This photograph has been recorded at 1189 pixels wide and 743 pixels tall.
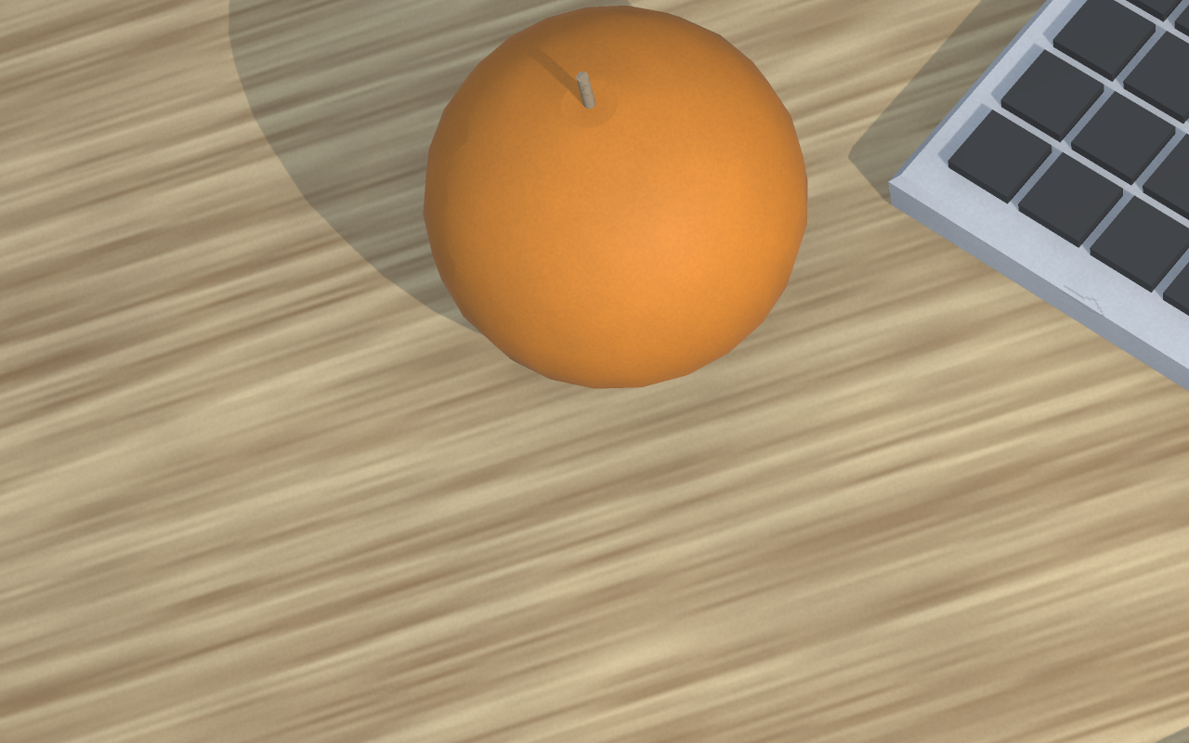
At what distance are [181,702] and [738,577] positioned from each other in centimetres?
12.2

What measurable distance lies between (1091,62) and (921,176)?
1.79 inches

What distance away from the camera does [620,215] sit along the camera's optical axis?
2.395 feet

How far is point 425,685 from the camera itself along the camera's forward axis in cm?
76.4

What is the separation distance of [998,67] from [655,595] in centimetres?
14.2

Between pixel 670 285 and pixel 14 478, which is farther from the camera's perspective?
pixel 14 478

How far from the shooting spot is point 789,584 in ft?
2.501

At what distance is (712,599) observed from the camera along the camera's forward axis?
2.505 ft

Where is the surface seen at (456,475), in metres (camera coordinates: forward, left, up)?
(0.786, 0.030, -0.023)

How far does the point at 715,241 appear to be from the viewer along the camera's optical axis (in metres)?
0.736

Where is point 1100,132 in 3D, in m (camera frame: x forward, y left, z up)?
(0.784, -0.110, 0.052)

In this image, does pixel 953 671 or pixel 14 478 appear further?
pixel 14 478

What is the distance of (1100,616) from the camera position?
0.749 metres

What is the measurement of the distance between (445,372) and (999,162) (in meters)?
0.130

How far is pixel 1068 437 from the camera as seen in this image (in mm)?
769

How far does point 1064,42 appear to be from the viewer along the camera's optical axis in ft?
2.610

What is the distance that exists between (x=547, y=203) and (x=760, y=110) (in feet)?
0.166

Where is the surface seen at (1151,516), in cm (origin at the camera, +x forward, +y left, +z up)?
(75.8, -11.7, -3.1)

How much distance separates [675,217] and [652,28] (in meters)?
0.045

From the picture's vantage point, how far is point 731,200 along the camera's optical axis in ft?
2.416

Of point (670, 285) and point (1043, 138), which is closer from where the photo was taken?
point (670, 285)
